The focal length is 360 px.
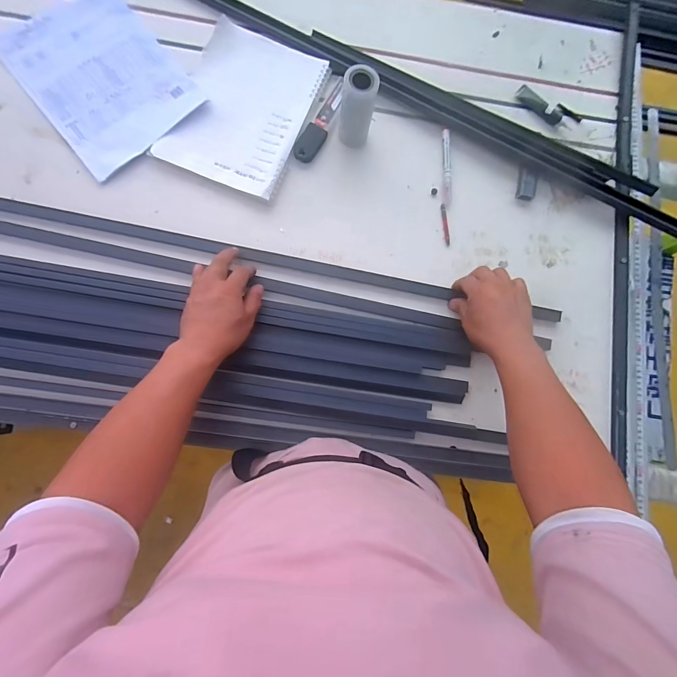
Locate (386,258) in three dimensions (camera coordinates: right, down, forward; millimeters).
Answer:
(75, -126, 559)

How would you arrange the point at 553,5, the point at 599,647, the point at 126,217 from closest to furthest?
the point at 599,647 < the point at 126,217 < the point at 553,5

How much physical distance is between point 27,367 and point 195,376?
67.7cm

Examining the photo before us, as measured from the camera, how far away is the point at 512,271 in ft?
1.88

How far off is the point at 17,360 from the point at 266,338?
2.200 ft

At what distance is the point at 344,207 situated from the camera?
56.8 cm

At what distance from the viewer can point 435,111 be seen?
59.2cm

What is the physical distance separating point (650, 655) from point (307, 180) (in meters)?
0.61

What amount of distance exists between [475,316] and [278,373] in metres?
0.29

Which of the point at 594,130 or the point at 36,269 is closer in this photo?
the point at 594,130

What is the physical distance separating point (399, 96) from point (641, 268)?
1.714 ft

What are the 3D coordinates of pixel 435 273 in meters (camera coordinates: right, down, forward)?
(0.153, -0.103, 0.560)

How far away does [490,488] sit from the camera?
0.52 metres

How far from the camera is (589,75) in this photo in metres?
0.61

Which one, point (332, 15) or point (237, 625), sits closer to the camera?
point (237, 625)

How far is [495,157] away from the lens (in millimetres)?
584

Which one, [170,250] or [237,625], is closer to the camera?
[237,625]

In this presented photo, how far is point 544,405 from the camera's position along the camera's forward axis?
1.300ft

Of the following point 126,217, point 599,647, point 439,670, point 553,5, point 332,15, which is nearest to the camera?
point 439,670

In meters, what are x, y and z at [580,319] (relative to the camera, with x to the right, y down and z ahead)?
(0.386, -0.031, 0.568)

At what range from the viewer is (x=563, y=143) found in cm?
61.3

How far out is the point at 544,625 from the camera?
0.979 ft

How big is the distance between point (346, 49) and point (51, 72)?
465mm
